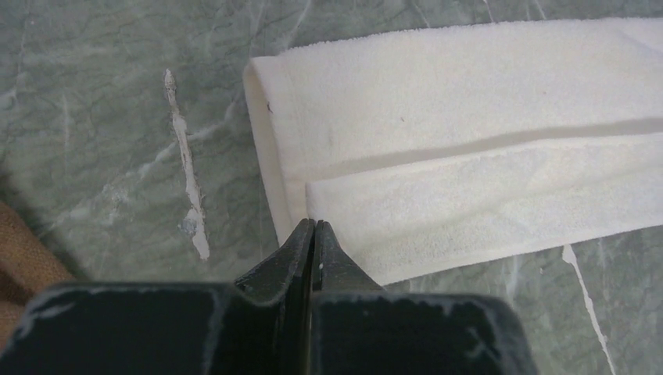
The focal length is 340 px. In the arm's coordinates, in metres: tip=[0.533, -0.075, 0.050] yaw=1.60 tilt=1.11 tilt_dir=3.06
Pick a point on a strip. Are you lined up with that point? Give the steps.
Strip: pixel (468, 117)
Spot straight below the gripper: (305, 235)
Gap right in the picture: about 0.100 m
Gap up in the picture: about 0.076 m
Picture right, in the arm's axes = (cos(yaw), sin(yaw)) = (cos(1.60), sin(1.60)) = (-0.029, 1.000)
Picture up, in the arm's axes = (-sin(yaw), cos(yaw)) = (-1.000, -0.029)
Move = gap right * picture right + gap up * picture up = 0.100 * (-0.029, 1.000) + 0.076 * (-1.000, -0.029) = (-0.079, 0.098) m
Target = tip + move = (0.533, -0.075) + (-0.079, 0.098) = (0.454, 0.023) m
Distance to move = sqrt((-0.079)^2 + 0.098^2) = 0.126 m
Lined up (within 0.02 m)? 0.126 >= 0.02, so no
